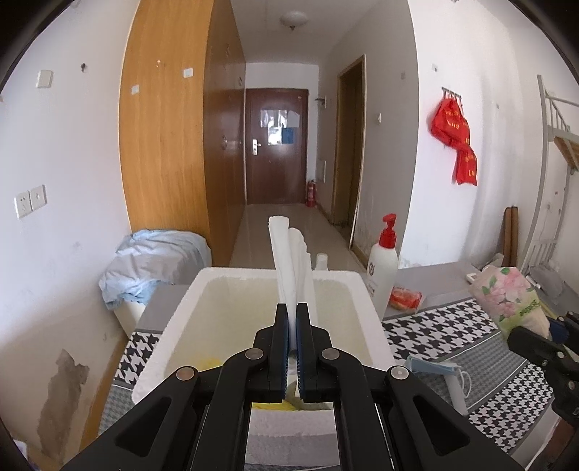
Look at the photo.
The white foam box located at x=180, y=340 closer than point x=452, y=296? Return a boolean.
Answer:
True
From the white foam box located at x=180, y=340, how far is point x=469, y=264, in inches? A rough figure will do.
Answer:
Approximately 32 in.
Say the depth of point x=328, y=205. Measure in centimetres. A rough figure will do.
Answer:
Approximately 304 cm.
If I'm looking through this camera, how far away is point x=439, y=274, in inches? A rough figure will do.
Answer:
Approximately 21 in.
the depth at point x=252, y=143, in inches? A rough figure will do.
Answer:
Approximately 131 in.
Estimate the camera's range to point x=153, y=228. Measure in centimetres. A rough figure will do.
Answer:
Approximately 126 cm.
